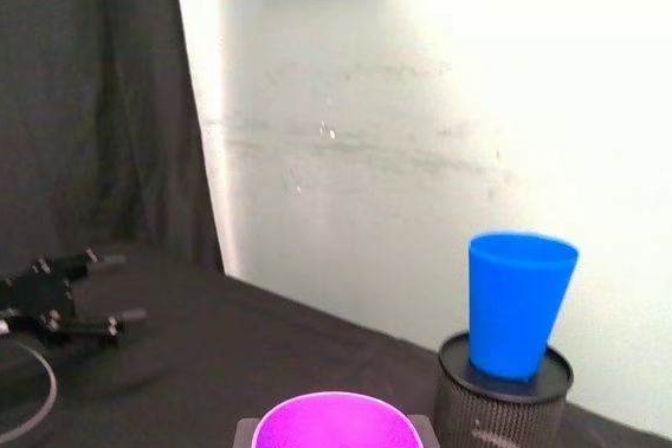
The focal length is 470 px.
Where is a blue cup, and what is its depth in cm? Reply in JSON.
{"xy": [519, 272], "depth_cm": 25.9}
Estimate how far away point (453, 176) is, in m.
0.728
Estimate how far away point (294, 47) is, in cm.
84.8
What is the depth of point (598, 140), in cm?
58.8
